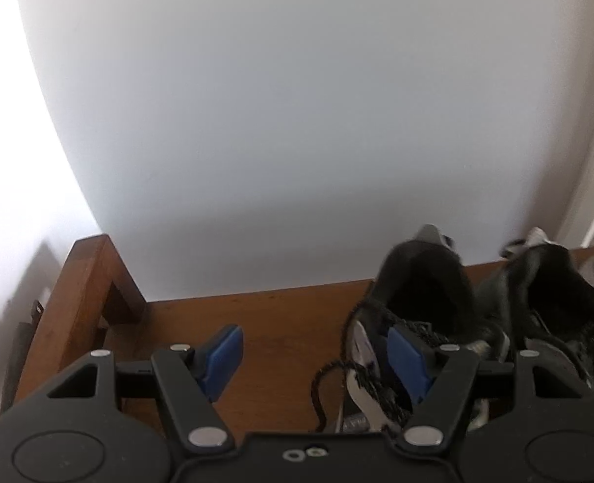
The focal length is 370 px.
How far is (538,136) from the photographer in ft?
1.042

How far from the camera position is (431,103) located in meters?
0.304

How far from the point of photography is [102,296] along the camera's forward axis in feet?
0.816

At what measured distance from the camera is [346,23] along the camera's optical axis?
257 mm

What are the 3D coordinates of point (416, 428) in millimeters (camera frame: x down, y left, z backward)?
(36, -23, -62)

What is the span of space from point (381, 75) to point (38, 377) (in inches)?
13.60

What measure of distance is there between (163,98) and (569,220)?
48.8 centimetres

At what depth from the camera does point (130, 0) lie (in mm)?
229

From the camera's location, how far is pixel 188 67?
278 millimetres

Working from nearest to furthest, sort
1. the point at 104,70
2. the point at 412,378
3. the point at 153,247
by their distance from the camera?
the point at 412,378, the point at 104,70, the point at 153,247

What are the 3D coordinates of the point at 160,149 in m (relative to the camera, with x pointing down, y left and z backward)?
(-0.089, 0.134, -0.332)

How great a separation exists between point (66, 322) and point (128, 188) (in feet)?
0.624

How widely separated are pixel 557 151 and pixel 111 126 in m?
0.476

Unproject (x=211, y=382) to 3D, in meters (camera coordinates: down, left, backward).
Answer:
(0.042, 0.026, -0.101)

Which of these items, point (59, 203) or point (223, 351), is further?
point (59, 203)

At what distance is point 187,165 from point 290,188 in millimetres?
107

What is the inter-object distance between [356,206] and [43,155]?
0.331 m

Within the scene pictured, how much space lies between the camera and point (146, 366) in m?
0.095

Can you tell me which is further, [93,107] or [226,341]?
[93,107]

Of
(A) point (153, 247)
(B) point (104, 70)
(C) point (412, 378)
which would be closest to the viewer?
(C) point (412, 378)

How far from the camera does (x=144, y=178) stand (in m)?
0.352

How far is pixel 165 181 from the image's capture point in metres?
0.358

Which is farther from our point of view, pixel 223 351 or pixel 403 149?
pixel 403 149
